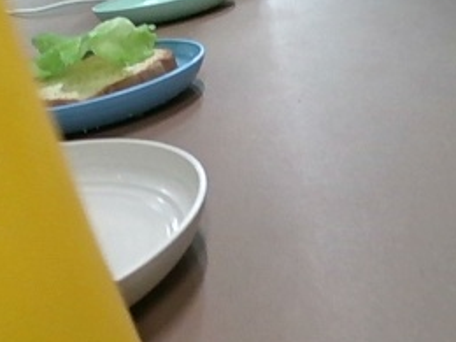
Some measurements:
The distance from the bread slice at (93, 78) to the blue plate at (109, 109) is 70 millimeters.
